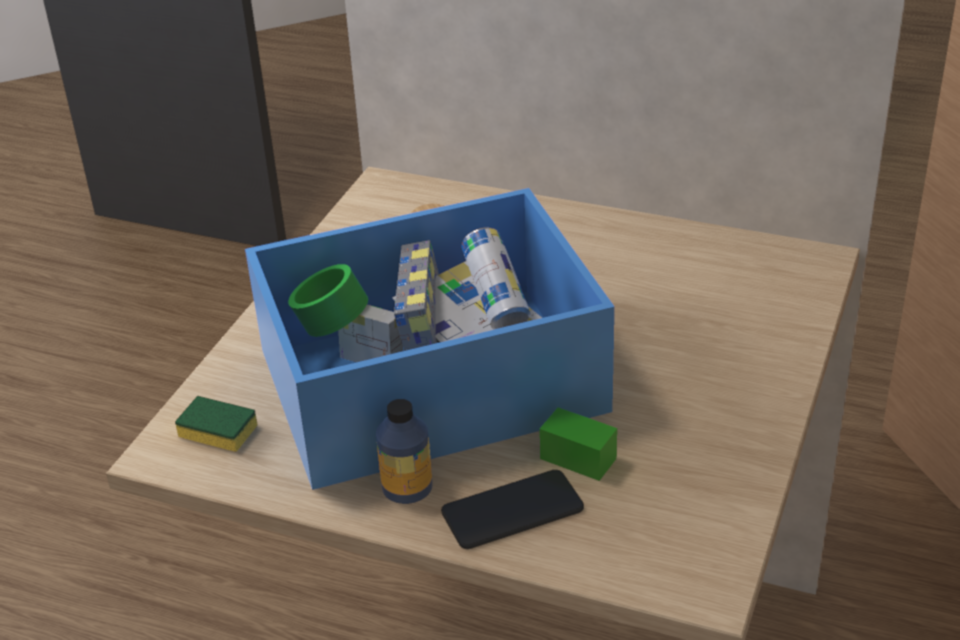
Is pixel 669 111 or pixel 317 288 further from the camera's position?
pixel 669 111

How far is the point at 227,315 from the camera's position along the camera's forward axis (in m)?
3.31

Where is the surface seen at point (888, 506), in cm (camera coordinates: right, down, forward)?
(78.8, 36.0, 272.1)

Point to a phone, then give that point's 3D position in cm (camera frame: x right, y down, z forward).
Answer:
(511, 509), at (3.8, 22.6, 168.2)

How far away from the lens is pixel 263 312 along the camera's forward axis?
181.8 cm

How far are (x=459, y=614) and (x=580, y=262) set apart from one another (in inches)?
38.25

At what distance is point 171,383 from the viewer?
3115 millimetres

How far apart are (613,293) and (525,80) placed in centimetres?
36.6

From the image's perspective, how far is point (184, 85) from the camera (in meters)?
3.32

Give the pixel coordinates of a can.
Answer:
(495, 278)

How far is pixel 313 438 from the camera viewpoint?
168.8cm

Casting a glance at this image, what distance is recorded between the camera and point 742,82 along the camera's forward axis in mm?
2017

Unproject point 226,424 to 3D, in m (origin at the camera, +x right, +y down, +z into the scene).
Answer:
(-0.323, 0.133, 1.798)

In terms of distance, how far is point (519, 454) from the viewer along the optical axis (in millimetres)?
1771

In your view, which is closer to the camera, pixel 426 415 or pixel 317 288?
pixel 426 415

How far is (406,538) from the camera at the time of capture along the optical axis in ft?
5.45

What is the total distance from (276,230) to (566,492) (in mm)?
1930

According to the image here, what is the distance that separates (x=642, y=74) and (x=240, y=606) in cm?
122.8

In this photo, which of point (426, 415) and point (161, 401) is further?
point (161, 401)
